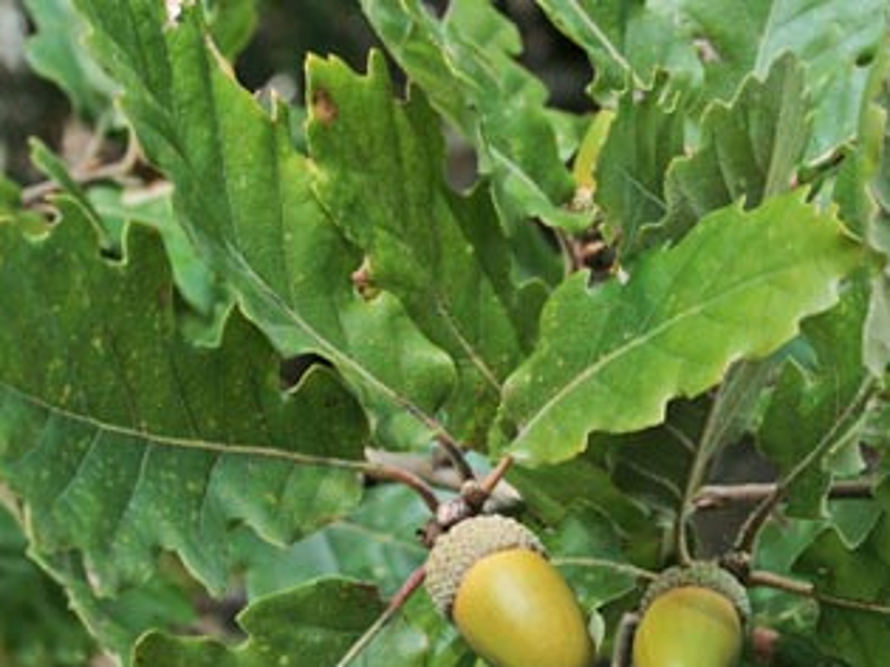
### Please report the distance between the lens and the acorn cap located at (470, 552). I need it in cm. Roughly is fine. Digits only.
35

